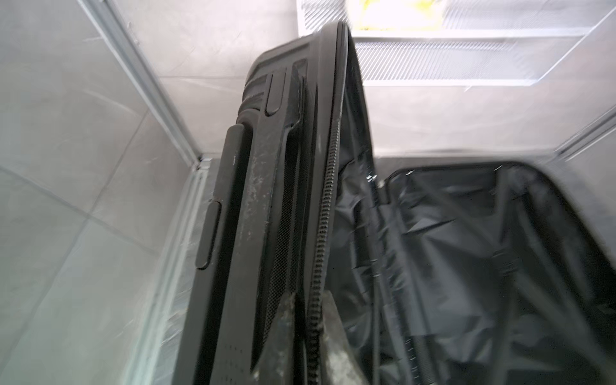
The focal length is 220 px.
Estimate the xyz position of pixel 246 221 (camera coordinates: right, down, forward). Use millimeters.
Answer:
(-29, 15, 103)

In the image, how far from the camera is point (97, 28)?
0.376 metres

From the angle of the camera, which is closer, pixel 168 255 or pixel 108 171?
pixel 108 171

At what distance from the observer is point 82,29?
354 mm

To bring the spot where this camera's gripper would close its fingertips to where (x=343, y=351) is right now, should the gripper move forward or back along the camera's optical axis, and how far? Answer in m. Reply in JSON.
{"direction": "back", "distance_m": 0.031}

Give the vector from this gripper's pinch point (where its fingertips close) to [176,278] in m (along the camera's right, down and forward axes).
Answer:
(-0.298, 0.145, 0.397)

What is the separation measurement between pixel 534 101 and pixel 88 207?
1.007 meters

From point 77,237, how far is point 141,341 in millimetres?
248

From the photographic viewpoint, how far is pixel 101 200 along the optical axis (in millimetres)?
393

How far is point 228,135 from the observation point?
144 millimetres

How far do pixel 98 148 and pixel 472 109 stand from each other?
0.841 metres

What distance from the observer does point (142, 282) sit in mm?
494

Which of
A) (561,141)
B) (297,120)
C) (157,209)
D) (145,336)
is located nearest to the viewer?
(297,120)

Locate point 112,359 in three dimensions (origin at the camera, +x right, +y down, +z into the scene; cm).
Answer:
(-38.0, 31.7, 42.0)

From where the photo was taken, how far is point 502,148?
67.6 centimetres

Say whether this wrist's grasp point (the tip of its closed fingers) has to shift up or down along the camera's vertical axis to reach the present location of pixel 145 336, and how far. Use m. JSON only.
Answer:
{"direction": "down", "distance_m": 0.244}

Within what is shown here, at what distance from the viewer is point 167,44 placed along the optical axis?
434mm

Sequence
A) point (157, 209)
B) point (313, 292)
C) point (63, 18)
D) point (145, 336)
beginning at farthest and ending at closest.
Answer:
point (157, 209), point (145, 336), point (63, 18), point (313, 292)

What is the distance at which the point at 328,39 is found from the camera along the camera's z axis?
131 millimetres

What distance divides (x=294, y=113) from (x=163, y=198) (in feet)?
1.895

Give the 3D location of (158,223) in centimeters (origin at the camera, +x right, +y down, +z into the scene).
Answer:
(-37.6, 8.7, 54.7)

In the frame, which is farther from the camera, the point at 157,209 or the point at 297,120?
the point at 157,209

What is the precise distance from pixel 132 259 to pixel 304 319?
21.75 inches

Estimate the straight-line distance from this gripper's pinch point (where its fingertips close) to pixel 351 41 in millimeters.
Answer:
149

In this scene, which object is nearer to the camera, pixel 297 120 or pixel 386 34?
pixel 297 120

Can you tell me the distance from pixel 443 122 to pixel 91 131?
789mm

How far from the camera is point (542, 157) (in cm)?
67.8
